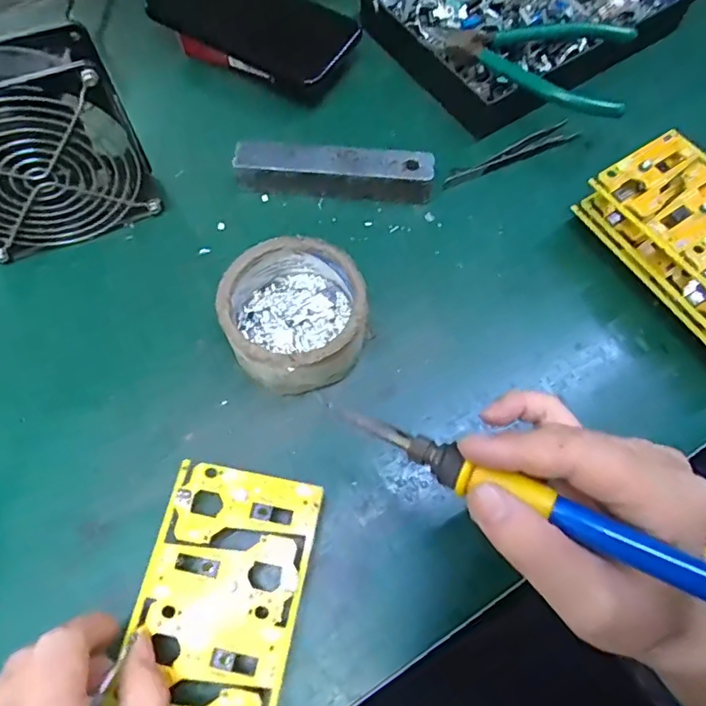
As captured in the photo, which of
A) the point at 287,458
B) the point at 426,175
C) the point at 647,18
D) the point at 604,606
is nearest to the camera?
the point at 604,606

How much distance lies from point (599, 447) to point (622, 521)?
30 millimetres

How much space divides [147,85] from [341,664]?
44.0 cm

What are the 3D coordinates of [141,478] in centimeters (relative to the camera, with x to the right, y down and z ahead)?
(-12.3, 7.3, 31.5)

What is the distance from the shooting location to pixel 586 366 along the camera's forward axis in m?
0.342

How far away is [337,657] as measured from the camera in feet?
0.913

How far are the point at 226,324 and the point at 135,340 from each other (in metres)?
0.081

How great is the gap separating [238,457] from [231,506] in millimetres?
37

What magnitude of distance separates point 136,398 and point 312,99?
0.268m

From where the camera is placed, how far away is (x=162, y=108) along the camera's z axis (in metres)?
0.429

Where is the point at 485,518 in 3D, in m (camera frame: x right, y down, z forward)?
(0.053, 0.066, 0.216)

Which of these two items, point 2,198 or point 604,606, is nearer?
point 604,606

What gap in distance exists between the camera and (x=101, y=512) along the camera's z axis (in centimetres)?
30.8

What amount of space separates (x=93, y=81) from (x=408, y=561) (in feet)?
1.005

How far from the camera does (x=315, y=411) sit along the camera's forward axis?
334 mm

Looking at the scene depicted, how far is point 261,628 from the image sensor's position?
0.874 ft

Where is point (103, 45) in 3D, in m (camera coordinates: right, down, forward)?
(-0.213, -0.262, 0.462)

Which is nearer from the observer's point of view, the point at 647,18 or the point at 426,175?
the point at 426,175

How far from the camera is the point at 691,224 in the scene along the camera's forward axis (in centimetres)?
33.2

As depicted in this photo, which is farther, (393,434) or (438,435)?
(438,435)

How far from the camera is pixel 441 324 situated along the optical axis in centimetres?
35.4

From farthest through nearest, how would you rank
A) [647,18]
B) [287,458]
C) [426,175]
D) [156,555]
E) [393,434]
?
1. [647,18]
2. [426,175]
3. [287,458]
4. [156,555]
5. [393,434]

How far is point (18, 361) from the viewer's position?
349 mm
